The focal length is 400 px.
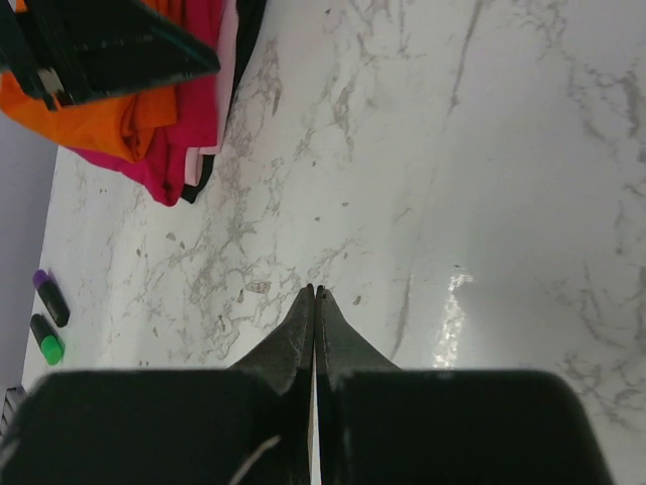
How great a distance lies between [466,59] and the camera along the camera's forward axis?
20.3 centimetres

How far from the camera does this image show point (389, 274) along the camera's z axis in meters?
0.223

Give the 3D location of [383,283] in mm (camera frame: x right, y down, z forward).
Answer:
(35, 23, 225)

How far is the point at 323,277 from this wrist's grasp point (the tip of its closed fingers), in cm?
10.2

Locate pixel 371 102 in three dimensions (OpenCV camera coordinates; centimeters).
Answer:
(3.1, -8.5, 23.8)

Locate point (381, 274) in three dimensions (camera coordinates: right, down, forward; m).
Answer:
(0.034, 0.018, 0.226)

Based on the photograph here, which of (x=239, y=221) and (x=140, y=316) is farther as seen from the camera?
(x=140, y=316)

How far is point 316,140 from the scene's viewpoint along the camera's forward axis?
263 millimetres

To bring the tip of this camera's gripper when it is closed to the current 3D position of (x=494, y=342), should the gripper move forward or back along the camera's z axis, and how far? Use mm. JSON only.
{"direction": "forward", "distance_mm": 36}

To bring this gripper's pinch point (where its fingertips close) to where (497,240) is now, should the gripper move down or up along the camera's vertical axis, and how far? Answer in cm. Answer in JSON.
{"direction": "up", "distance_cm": 2.2}

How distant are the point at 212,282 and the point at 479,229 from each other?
0.214 metres

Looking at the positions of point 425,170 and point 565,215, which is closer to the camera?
point 565,215

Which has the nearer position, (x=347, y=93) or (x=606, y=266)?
(x=606, y=266)

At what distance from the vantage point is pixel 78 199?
512 millimetres

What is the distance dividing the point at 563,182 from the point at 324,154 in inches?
5.48

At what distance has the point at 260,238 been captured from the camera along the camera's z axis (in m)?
0.290

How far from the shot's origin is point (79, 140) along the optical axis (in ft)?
0.990

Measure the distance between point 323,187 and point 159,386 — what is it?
22.9 centimetres

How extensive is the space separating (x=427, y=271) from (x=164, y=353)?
265mm

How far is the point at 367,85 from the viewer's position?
240 millimetres

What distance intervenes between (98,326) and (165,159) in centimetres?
24.6

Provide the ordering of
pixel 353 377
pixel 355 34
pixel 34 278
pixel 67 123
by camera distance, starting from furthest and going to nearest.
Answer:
pixel 34 278 > pixel 67 123 > pixel 355 34 > pixel 353 377

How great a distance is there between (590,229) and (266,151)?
0.689 ft

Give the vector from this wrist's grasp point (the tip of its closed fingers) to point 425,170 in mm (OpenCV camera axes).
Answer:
(58, -60, 64)

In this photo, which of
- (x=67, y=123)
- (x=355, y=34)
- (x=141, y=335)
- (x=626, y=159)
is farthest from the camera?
(x=141, y=335)

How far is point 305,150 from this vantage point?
269 mm

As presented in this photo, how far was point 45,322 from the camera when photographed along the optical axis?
54.1 centimetres
